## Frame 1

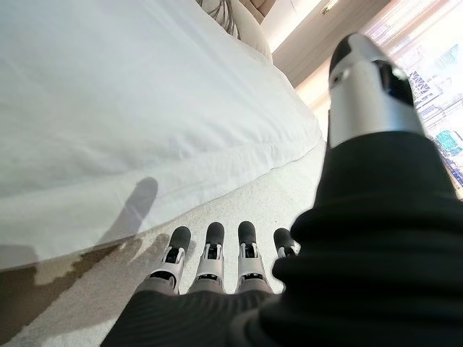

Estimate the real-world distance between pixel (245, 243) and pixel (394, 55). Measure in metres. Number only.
2.7
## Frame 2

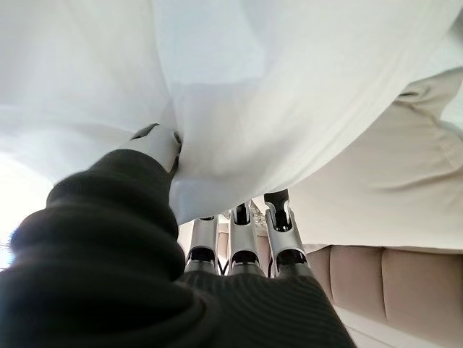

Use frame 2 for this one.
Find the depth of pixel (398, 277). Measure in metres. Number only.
0.5
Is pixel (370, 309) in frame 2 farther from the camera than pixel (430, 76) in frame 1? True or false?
false
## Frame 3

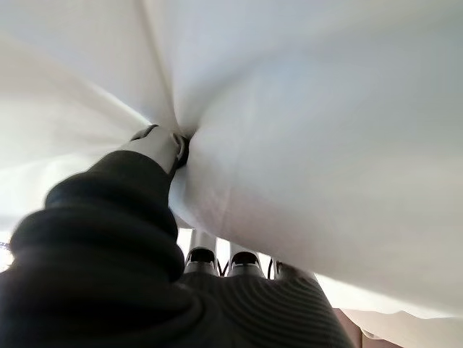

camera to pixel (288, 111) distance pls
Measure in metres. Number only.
0.1
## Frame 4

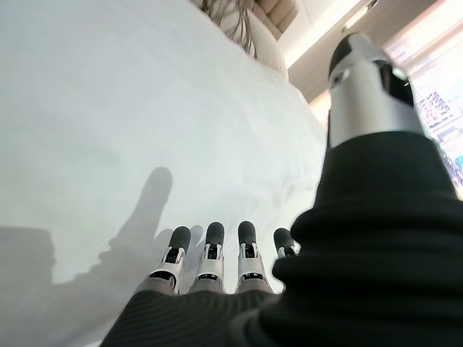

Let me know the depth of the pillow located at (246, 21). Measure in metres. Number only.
1.0
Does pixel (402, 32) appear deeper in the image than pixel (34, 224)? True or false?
true
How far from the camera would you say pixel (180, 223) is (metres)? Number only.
0.2
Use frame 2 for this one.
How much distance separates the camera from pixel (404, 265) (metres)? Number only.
0.5
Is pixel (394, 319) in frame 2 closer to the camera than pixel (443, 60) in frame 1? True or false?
true
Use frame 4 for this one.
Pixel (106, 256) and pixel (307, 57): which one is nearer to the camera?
pixel (106, 256)
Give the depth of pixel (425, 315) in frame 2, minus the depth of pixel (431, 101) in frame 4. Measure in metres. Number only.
-1.4
